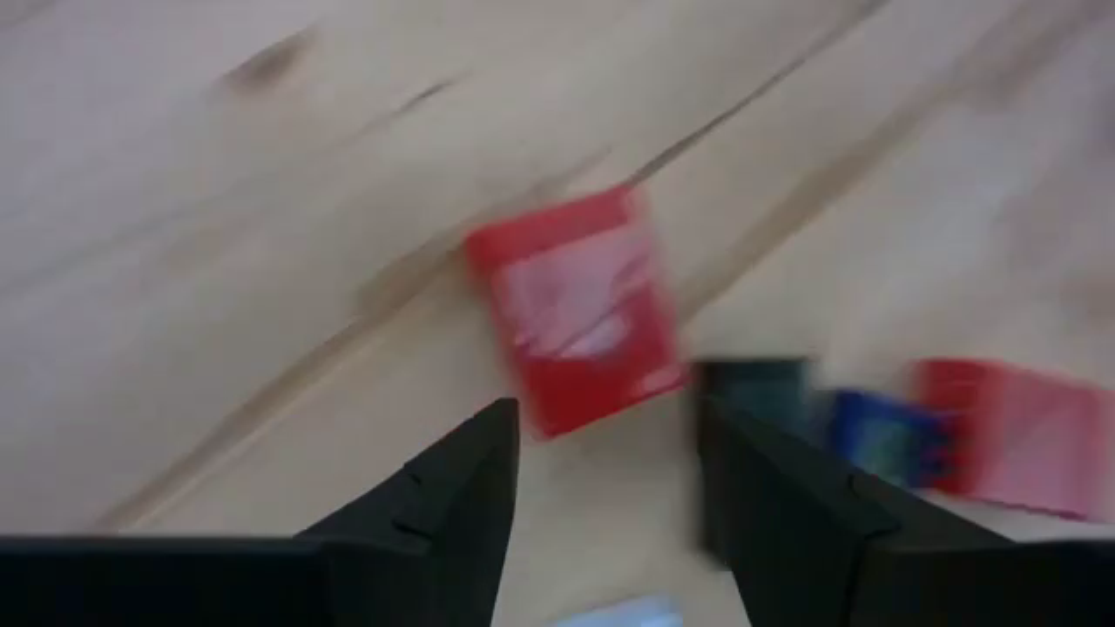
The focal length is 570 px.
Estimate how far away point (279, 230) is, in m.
0.150
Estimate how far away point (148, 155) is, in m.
0.143
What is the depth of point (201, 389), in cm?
14.5
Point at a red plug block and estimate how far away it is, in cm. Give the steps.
Pixel: (563, 260)
Endpoints: (546, 210), (623, 406)
Size in pixels = sqrt((623 - 546)^2 + (406 - 210)^2) = 211 px
True size ≈ 5.5 cm
Distance = focal length * true size / size in pixels = 570 * 5.5 / 211 = 14.9 cm
